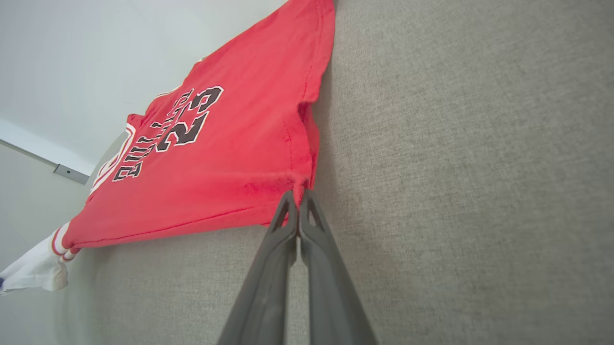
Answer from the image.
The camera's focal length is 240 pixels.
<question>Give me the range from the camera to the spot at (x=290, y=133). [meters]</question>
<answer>0.163</answer>
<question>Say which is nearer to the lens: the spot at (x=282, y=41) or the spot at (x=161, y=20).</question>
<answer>spot at (x=282, y=41)</answer>
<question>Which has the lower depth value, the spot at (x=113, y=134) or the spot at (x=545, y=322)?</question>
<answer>spot at (x=545, y=322)</answer>
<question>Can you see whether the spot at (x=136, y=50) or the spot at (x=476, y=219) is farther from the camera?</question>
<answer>spot at (x=136, y=50)</answer>
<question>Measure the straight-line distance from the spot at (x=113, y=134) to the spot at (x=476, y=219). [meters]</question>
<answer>1.077</answer>
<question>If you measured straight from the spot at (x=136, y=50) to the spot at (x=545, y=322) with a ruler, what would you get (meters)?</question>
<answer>0.820</answer>
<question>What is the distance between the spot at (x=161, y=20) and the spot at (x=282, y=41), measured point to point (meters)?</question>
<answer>0.472</answer>
